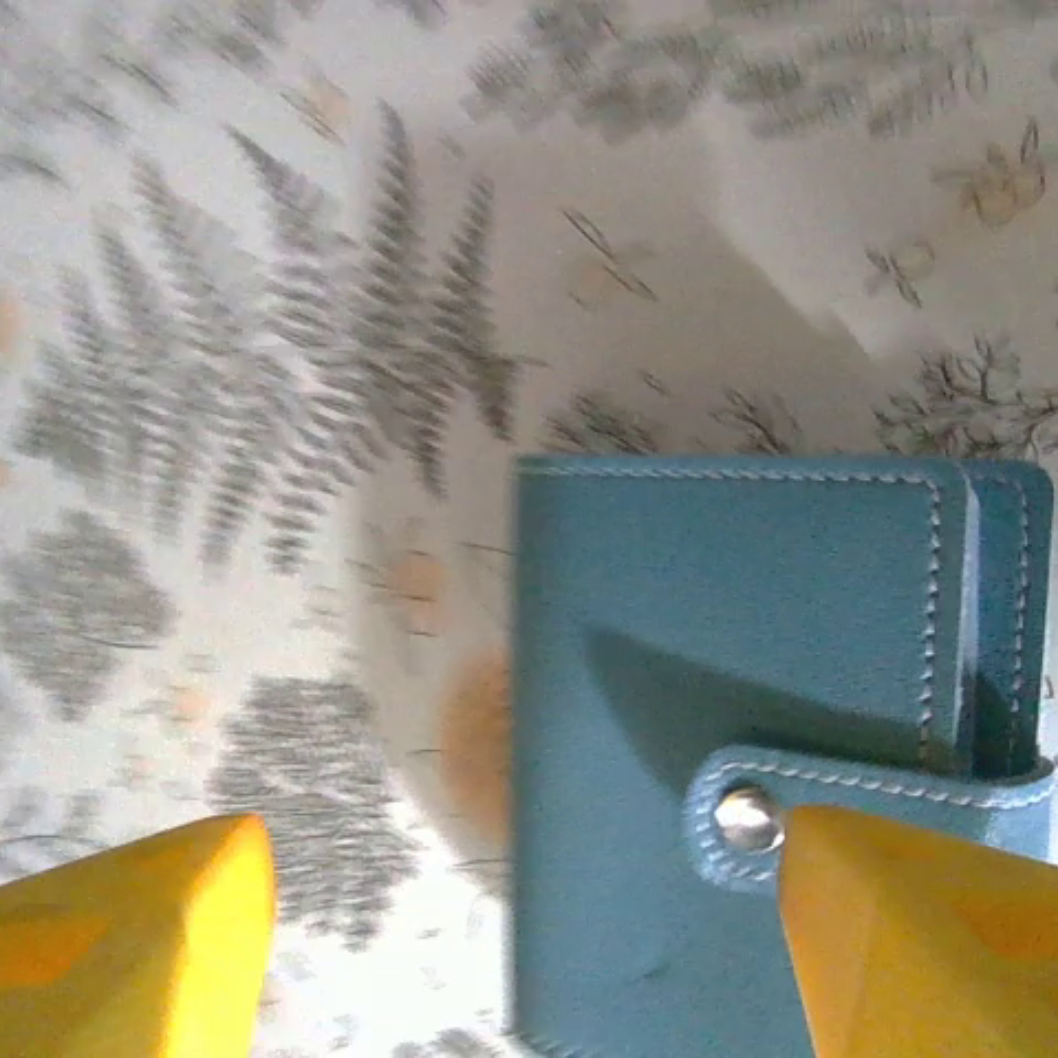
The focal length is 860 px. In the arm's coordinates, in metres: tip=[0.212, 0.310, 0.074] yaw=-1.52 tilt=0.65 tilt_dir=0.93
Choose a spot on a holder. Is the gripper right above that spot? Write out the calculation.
Holder: pixel (754, 706)
Going straight down, the gripper lands at: (666, 751)
Error right in the image ≈ 0.013 m
Error up in the image ≈ 0.009 m
Image right, in the arm's axes = (cos(yaw), sin(yaw)) = (cos(-1.52), sin(-1.52)) = (0.051, -0.999)
Image up, in the arm's axes = (-sin(yaw), cos(yaw)) = (0.999, 0.051)
Move = error right × image right + error up × image up = 0.013 × (0.051, -0.999) + 0.009 × (0.999, 0.051) = (0.010, -0.013) m
New position = tip + move = (0.212, 0.310) + (0.010, -0.013) = (0.222, 0.297) m
Length of the move = √(0.010² + (-0.013)²) = 0.016 m
Lined up (within 0.02 m)? 0.016 < 0.02, so yes
